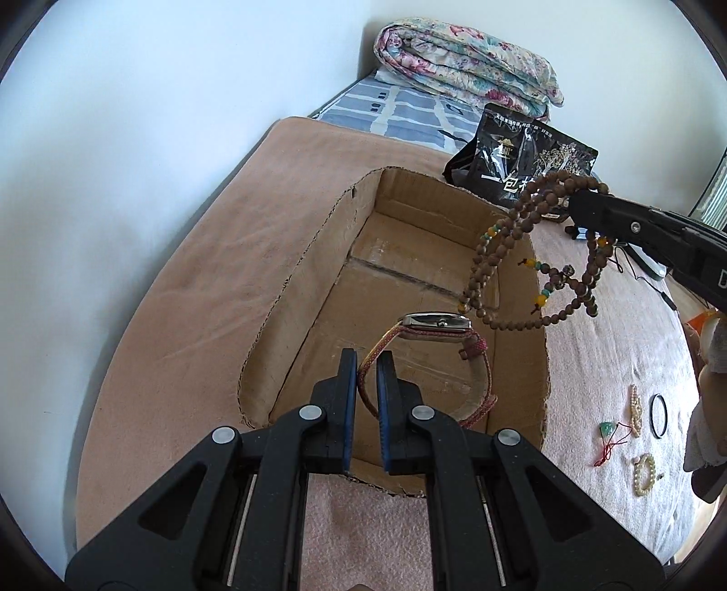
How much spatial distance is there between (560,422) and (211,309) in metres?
0.333

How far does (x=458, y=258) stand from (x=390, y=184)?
0.107m

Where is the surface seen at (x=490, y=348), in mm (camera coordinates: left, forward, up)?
(-112, 226, -55)

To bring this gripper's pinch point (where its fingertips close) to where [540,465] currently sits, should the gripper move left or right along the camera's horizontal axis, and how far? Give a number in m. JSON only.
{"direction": "right", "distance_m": 0.046}

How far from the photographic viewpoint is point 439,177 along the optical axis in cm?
39.6

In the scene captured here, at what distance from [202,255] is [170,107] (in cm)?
15.9

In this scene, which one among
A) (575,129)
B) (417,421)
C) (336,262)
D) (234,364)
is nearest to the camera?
(417,421)

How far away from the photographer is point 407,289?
0.251m

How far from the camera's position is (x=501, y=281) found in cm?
26.7

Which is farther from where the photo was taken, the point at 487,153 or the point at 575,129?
the point at 575,129

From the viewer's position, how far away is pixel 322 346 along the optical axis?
205 millimetres

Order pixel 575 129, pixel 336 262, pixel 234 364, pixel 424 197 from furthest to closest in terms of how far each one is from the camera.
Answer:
pixel 575 129 > pixel 424 197 > pixel 336 262 > pixel 234 364

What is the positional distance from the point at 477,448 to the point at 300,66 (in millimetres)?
599

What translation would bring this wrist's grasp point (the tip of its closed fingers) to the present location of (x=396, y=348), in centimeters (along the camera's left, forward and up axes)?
(-2.6, 8.5, -1.3)

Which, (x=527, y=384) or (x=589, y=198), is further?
(x=527, y=384)

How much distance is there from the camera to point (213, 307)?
0.214 meters

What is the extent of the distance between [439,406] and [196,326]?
0.664 ft

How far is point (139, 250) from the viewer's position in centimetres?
20.7

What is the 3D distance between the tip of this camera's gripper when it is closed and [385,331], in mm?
93

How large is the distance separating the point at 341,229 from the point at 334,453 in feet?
0.627

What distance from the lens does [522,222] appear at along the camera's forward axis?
4.67 inches

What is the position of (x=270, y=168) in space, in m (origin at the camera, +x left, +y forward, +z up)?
(0.126, 0.341, 0.159)

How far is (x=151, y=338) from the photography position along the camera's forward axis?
184mm

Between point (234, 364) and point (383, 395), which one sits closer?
point (383, 395)

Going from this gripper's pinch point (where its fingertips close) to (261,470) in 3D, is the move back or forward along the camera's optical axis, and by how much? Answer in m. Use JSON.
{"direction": "back", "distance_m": 0.077}

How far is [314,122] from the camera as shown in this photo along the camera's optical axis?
0.422 metres

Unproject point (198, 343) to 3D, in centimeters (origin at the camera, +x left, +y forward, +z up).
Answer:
(13.2, 19.3, -4.5)
